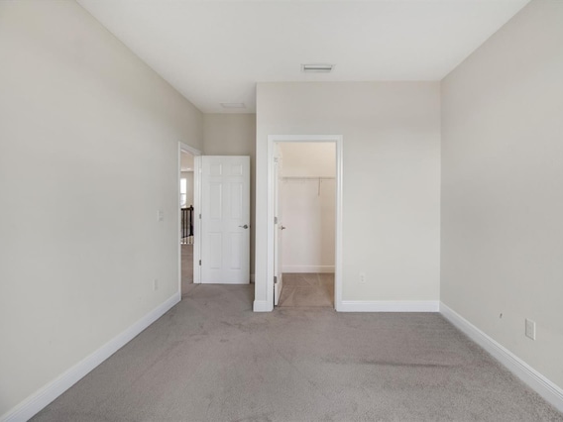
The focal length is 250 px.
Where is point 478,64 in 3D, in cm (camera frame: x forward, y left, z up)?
(214, -174, 129)

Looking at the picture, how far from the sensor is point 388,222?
2806 mm

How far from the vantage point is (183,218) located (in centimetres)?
878

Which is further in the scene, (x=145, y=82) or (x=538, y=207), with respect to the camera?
(x=145, y=82)

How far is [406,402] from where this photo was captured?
1512mm

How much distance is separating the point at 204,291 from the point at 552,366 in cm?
342

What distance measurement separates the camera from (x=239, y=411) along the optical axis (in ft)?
4.87

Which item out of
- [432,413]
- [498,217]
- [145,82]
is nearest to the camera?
[432,413]

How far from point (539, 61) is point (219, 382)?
9.94ft

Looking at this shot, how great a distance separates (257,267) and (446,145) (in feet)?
8.12

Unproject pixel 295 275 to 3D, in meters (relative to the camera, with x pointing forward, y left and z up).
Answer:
(4.28, -0.26, -1.11)

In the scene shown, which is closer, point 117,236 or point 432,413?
point 432,413

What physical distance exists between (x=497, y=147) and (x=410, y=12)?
123 cm

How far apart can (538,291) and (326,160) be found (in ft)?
10.8

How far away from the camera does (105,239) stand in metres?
2.04

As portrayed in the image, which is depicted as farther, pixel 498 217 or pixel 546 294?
pixel 498 217

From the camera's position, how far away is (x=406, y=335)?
229 cm

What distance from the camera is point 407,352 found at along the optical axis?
2031mm

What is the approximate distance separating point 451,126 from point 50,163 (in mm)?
3385

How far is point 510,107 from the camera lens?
1.81 meters

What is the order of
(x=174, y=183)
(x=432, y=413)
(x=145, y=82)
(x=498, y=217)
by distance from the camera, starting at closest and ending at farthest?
(x=432, y=413)
(x=498, y=217)
(x=145, y=82)
(x=174, y=183)

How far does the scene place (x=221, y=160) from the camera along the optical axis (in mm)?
3819

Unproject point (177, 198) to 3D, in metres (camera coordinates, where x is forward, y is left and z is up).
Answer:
(3.18, 1.28, 0.15)
